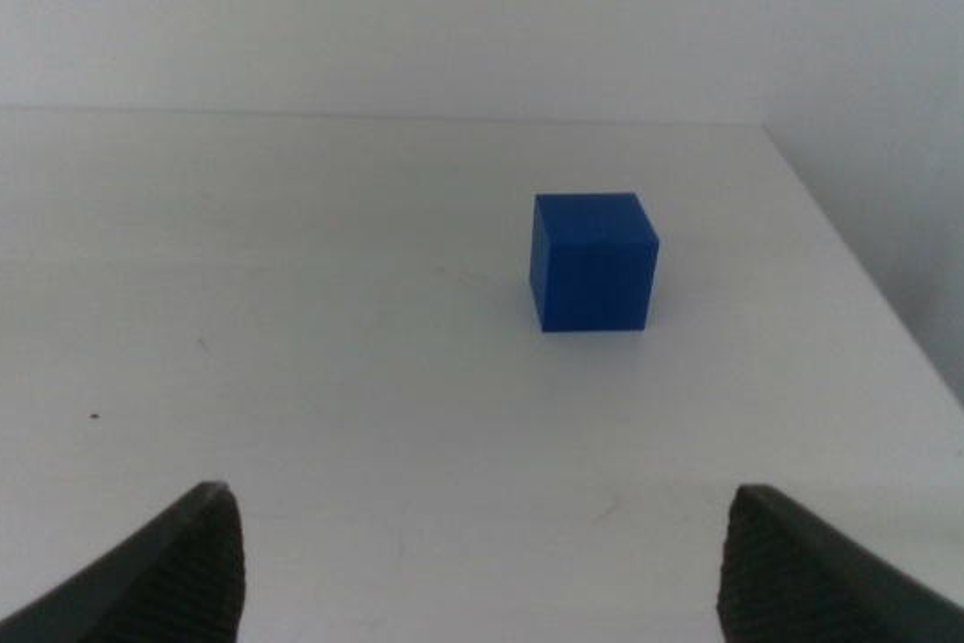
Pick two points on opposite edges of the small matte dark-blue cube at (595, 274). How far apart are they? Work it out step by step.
Physical span ≈ 6.9 cm
Opposite edges: (595, 193), (595, 331)
Span in the image = 331 - 193 = 138 px
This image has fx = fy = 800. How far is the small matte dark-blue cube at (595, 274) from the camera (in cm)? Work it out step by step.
Distance = focal length * physical span / span in the image = 800 * 6.9 / 138 = 40.0 cm
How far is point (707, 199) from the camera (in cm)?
51.6
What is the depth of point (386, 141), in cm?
59.1
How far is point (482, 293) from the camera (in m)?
0.427
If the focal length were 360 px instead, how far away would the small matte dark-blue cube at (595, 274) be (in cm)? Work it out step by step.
Distance = focal length * physical span / span in the image = 360 * 6.9 / 138 = 18.0 cm
